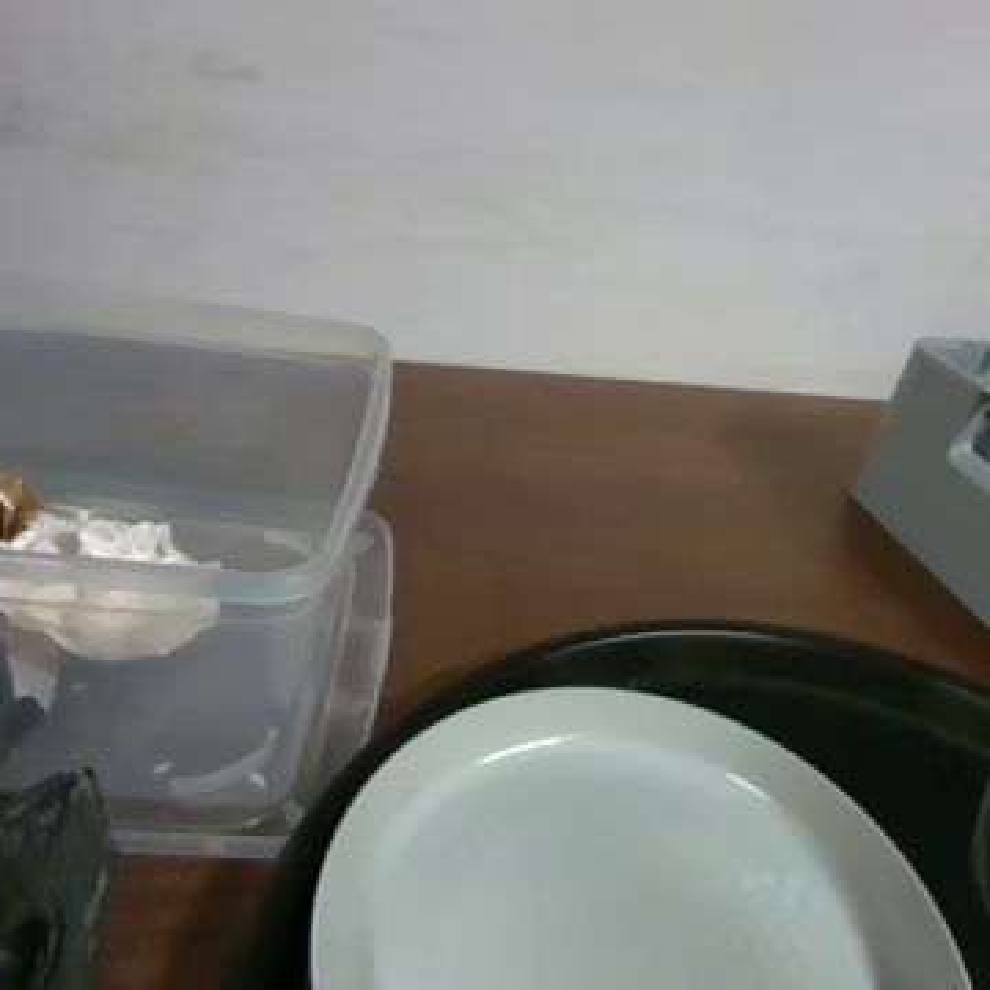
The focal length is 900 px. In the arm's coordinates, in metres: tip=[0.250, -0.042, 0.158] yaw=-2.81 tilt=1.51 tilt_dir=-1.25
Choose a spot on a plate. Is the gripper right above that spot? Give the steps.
Plate: pixel (631, 853)
Going straight down, the gripper lands: below the picture
Offset right in the picture ≈ 0.055 m
Offset up in the picture ≈ 0.130 m
Picture right, in the arm's axes = (cos(yaw), sin(yaw)) = (cos(-2.81), sin(-2.81)) = (-0.946, -0.326)
Picture up, in the arm's axes = (-sin(yaw), cos(yaw)) = (0.326, -0.946)
Move = offset right × picture right + offset up × picture up = 0.055 × (-0.946, -0.326) + 0.130 × (0.326, -0.946) = (-0.010, -0.141) m
Goal = tip + move = (0.250, -0.042) + (-0.010, -0.141) = (0.240, -0.183) m
Distance to move = √((-0.010)² + (-0.141)²) = 0.141 m
Lined up (within 0.02 m)? 0.141 ≥ 0.02, so no
